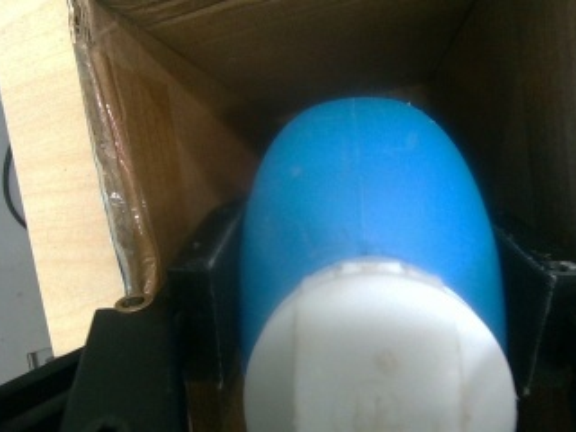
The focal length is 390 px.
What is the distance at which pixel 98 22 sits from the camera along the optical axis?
0.272 feet

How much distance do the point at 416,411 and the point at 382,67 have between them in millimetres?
142

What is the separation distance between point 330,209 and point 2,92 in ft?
1.062

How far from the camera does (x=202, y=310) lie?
74 mm

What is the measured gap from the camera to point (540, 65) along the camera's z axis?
0.082 m

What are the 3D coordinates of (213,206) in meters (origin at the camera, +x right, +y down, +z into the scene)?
(-0.020, -0.003, 0.109)

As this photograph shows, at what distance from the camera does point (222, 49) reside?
0.115 metres

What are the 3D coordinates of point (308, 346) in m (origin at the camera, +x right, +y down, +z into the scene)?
(0.003, 0.019, 0.057)

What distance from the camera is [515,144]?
10.3cm

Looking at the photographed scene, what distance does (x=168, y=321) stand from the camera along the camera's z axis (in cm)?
6.8

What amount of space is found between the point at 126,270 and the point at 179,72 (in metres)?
0.065

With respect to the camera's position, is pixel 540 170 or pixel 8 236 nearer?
pixel 540 170

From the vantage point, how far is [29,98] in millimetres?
294

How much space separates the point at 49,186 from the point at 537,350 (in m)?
0.318

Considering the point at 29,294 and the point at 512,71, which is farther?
the point at 29,294

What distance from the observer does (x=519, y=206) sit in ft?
0.317

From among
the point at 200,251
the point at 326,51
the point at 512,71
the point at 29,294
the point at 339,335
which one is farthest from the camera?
the point at 29,294
